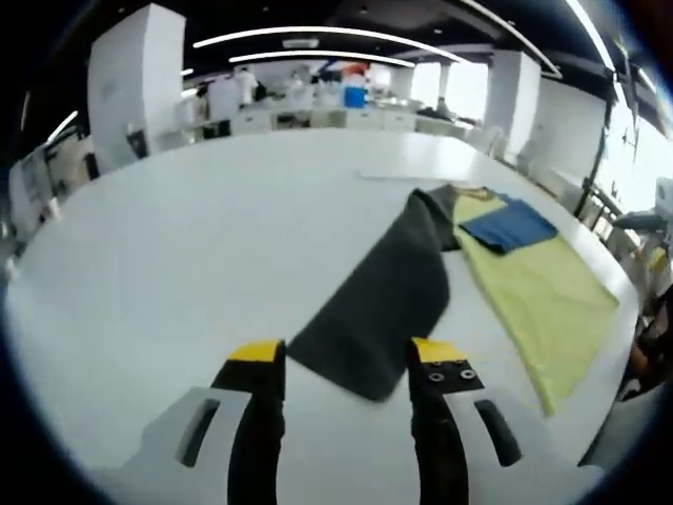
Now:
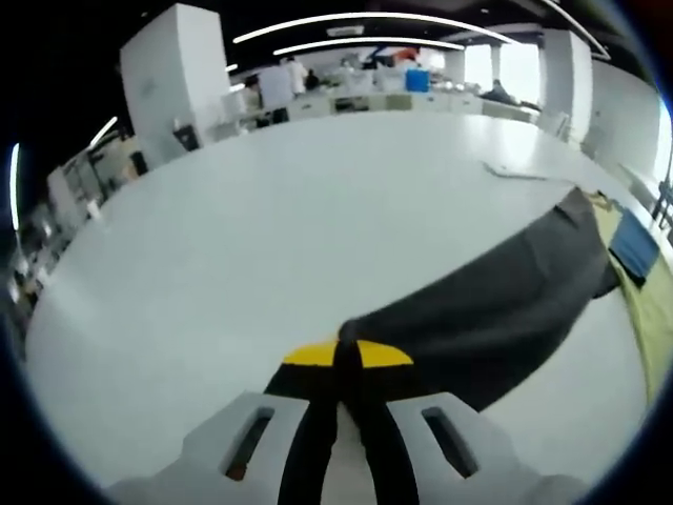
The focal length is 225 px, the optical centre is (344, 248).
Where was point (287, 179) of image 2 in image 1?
[211, 187]
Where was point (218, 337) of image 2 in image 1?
[159, 273]
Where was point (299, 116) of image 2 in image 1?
[241, 129]
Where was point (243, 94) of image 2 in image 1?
[193, 103]
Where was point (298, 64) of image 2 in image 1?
[250, 74]
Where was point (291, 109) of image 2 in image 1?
[235, 122]
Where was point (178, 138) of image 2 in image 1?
[130, 143]
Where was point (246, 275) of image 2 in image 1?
[178, 242]
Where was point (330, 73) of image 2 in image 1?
[280, 84]
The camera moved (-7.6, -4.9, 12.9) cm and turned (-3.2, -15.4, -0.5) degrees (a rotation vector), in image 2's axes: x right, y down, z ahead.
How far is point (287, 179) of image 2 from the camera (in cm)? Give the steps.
In image 1: (211, 187)
Lens distortion: too large to triangulate
Depth by eye: about 31.6 cm
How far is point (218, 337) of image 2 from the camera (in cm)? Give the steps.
In image 1: (159, 273)
Lens distortion: too large to triangulate
Depth by eye: about 13.5 cm
